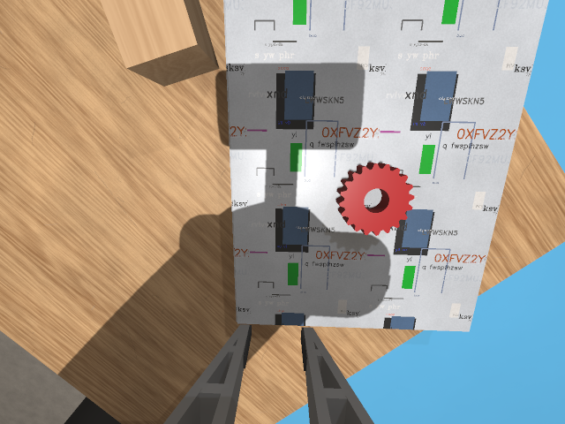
Query: Depth estimate for the block at <161, 38>, please.
(1) 2 centimetres
(2) 11 centimetres
(3) 5 centimetres
Result: 2
Query: Which object lies further away from the lens, the surface at <286, 337> or the book at <363, 109>?
(1) the book at <363, 109>
(2) the surface at <286, 337>
Result: 2
Query: For this image, determine the depth of the gear at <387, 205>.
(1) 19 centimetres
(2) 9 centimetres
(3) 13 centimetres
Result: 3
Query: Find the depth of the surface at <21, 166>.
(1) 17 centimetres
(2) 27 centimetres
Result: 1
Query: the depth at the surface at <482, 87>?
(1) 6 centimetres
(2) 12 centimetres
(3) 3 centimetres
(4) 1 centimetre
Result: 2
Query: Say the depth of the surface at <58, 394>.
(1) 297 centimetres
(2) 141 centimetres
(3) 67 centimetres
(4) 626 centimetres
Result: 2
